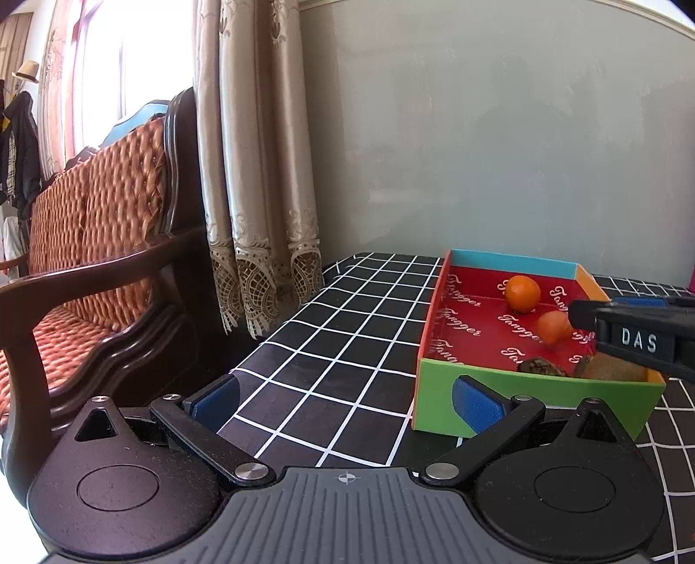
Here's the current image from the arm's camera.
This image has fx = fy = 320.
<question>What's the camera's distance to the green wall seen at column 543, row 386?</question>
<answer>14.9 centimeters</answer>
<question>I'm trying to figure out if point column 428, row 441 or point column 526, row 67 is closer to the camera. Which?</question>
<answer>point column 428, row 441</answer>
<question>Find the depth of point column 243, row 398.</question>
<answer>23.7 centimeters</answer>
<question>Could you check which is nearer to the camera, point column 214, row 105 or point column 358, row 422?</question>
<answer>point column 358, row 422</answer>
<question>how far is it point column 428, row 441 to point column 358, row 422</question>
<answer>5.0 centimeters</answer>
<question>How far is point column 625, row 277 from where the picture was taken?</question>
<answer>43.9 centimeters</answer>
